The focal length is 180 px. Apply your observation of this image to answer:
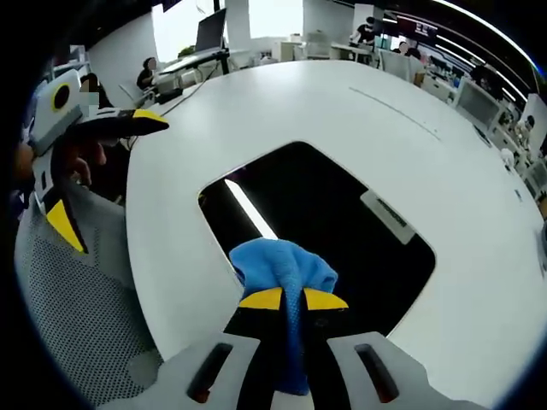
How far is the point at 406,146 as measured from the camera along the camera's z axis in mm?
246

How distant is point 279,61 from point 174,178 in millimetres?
5029

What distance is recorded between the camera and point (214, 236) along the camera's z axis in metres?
0.161

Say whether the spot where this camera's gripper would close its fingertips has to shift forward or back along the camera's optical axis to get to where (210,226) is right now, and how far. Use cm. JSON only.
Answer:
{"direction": "forward", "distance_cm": 3.9}

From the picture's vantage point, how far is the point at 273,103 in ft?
1.085

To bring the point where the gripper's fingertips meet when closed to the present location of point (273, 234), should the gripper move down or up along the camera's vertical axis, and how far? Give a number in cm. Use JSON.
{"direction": "up", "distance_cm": 3.2}

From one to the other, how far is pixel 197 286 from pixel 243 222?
7.5cm

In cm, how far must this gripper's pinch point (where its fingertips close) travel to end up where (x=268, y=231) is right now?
5.4

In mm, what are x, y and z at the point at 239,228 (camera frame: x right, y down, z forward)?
(-41, 19, 165)

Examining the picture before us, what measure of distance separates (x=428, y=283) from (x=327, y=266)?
116 mm

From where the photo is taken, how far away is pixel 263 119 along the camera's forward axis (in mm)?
290

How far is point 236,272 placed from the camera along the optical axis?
14.4 centimetres

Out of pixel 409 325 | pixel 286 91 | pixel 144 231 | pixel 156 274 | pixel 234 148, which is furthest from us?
pixel 286 91

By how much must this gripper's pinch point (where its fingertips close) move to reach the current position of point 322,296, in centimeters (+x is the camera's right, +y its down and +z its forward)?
(1.1, -0.6, -3.6)

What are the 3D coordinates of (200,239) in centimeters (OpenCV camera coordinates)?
(-8.2, 3.1, 16.4)

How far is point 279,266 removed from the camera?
11.9 cm

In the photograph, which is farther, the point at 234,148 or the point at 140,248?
the point at 234,148

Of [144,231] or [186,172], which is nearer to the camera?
[144,231]

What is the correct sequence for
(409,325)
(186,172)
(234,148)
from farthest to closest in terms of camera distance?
(234,148)
(186,172)
(409,325)

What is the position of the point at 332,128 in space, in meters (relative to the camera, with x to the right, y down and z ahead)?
(0.079, -0.131, 0.267)

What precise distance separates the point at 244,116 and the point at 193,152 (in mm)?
122

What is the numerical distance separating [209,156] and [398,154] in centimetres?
28.5

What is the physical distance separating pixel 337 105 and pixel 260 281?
1.190 ft

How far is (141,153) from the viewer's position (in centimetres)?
27.1

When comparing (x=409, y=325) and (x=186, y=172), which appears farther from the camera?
(x=186, y=172)

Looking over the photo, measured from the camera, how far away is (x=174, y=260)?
150 mm

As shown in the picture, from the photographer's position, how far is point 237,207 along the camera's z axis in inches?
7.04
